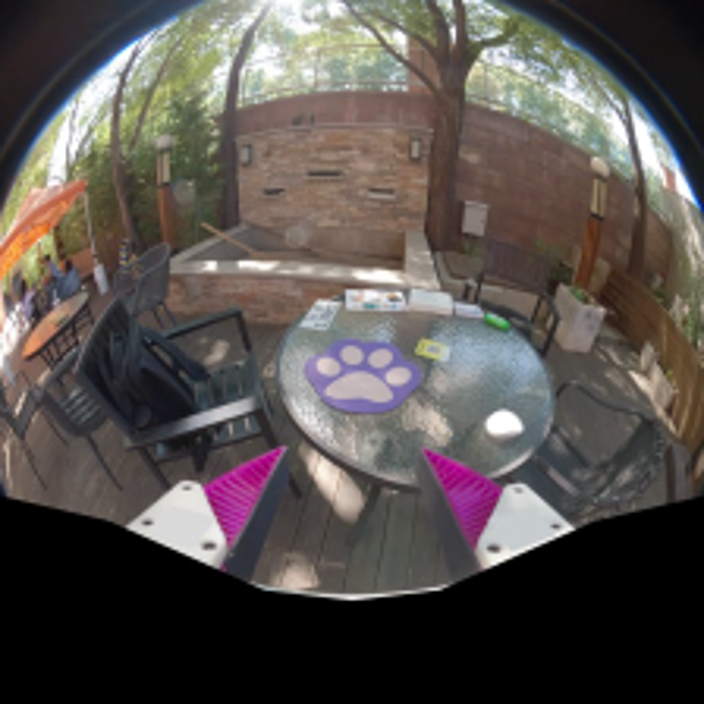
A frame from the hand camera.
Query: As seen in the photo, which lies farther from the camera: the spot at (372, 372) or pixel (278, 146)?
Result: Pixel (278, 146).
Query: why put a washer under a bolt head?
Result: It spreads the clamping load and protects the surface underneath.
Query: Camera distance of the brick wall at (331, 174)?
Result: 2.95 m.
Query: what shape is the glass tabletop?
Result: Round
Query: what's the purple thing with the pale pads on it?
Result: It's a flat mat shaped like a paw print.
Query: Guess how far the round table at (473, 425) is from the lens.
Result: 0.53 m.
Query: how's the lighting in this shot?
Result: Daylight with dappled shade
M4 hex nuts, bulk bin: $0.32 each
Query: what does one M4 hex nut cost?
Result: $0.32
